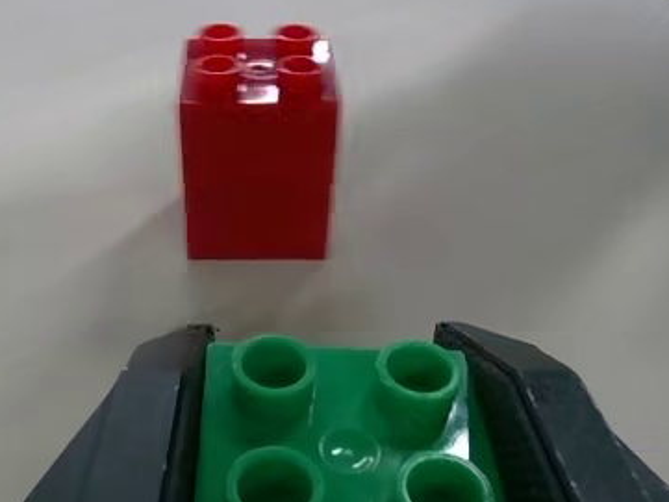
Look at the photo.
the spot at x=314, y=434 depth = 8 cm.
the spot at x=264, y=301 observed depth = 17 cm.
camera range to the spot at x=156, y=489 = 6 cm.
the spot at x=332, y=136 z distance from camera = 16 cm.
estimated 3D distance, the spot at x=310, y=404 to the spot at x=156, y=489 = 2 cm.
